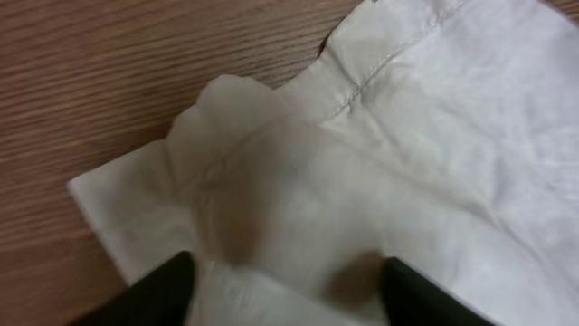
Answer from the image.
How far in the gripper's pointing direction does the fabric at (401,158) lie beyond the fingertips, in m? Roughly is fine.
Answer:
0.06m
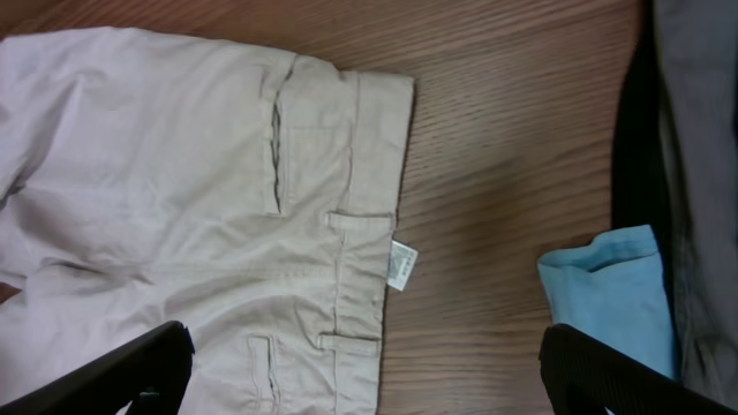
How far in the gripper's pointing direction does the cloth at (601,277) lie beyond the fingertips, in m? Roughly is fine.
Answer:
0.14m
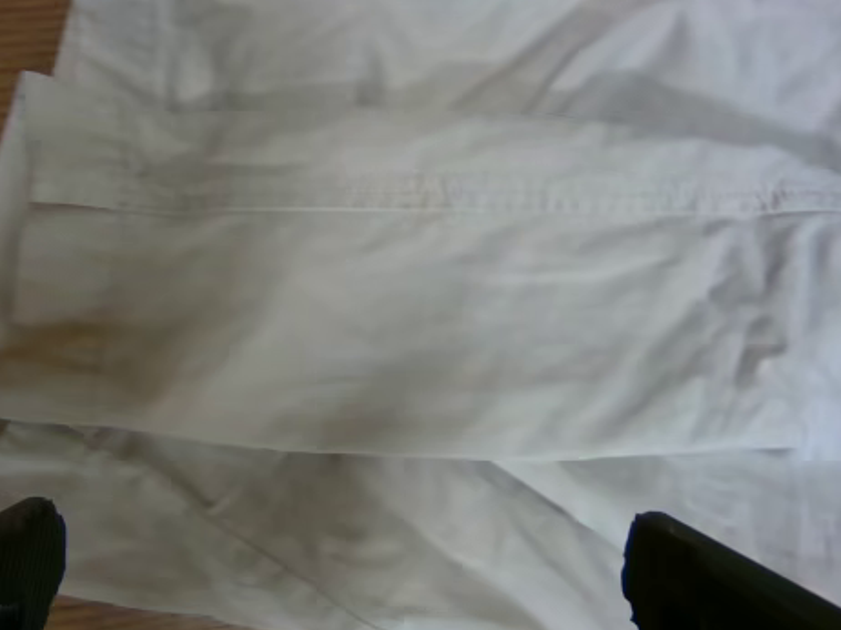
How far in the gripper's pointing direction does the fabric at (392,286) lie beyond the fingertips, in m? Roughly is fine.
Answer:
0.14m
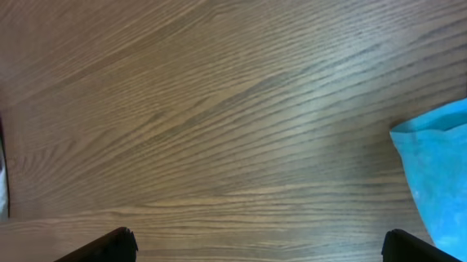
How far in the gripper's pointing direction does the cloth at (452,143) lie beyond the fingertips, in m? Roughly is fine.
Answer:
0.13m
